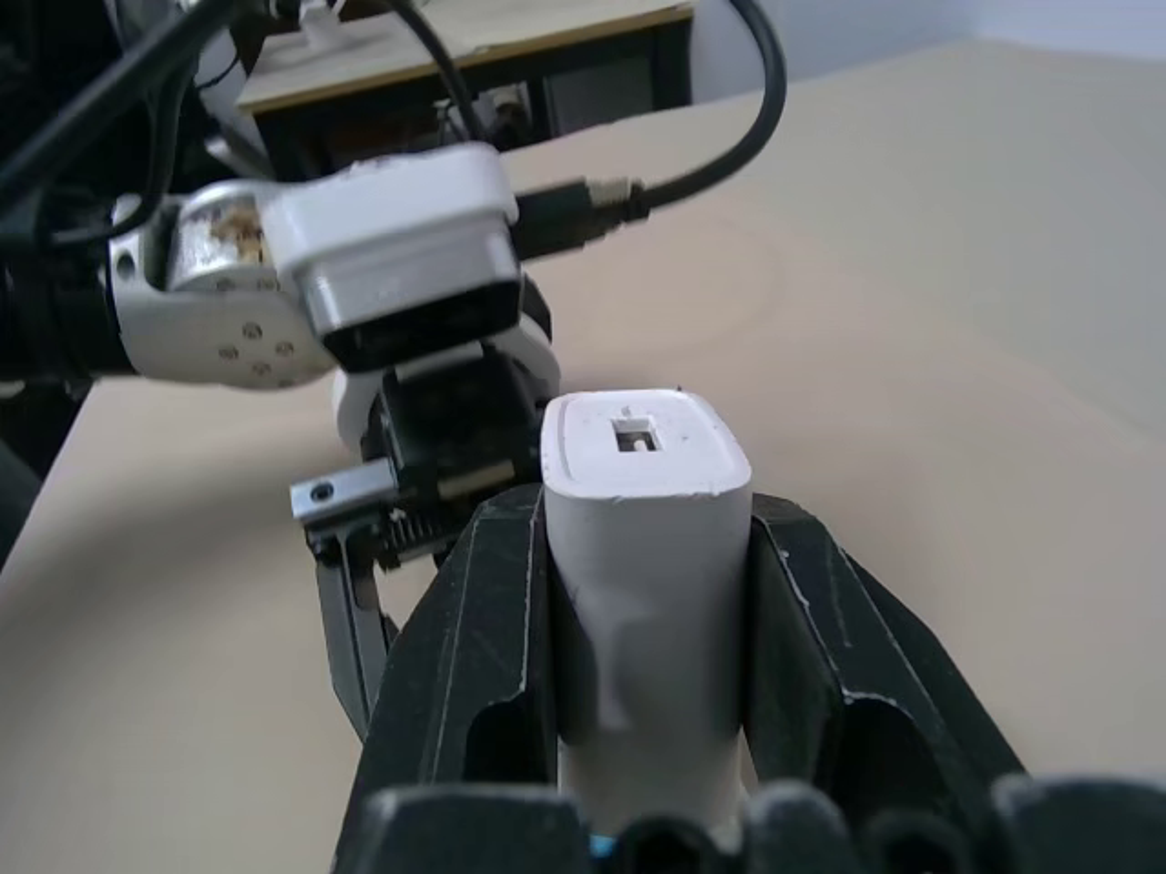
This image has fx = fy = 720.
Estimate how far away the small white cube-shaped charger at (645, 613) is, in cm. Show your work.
True size ≈ 1.8 cm
Opposite edges: (572, 613), (740, 613)
Apparent size = 740 − 572 = 168 px
Distance = focal length × true size / apparent size = 720 × 1.8 / 168 = 7.7 cm
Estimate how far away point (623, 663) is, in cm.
7.5
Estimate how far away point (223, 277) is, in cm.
21.7
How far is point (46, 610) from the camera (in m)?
0.25
